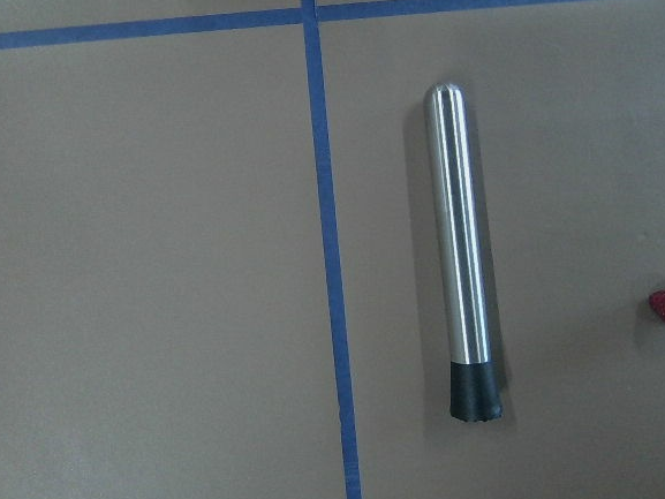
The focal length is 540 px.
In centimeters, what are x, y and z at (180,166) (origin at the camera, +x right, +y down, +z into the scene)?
(-9.6, -5.3, 33.8)

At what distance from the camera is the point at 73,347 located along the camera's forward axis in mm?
339

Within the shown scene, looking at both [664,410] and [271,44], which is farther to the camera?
[664,410]

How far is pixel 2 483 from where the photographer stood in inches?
13.40

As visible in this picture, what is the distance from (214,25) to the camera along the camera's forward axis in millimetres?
335

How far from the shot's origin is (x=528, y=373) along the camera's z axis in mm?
354

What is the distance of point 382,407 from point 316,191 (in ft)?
0.481

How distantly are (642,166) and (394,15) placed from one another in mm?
188

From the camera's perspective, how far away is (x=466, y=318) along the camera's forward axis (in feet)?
1.085

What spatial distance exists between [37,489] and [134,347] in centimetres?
11.3

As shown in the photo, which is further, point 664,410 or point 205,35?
point 664,410

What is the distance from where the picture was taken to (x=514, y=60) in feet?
1.133

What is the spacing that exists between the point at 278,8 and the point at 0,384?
29.7cm

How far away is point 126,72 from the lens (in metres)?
0.334

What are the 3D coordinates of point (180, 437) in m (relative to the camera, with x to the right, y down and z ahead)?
(-0.098, 0.122, 0.345)

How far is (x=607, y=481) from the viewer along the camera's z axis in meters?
0.359

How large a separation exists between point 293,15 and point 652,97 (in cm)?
23.7

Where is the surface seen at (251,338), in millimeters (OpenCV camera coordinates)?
(-52, 57, 344)

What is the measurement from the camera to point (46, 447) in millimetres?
341
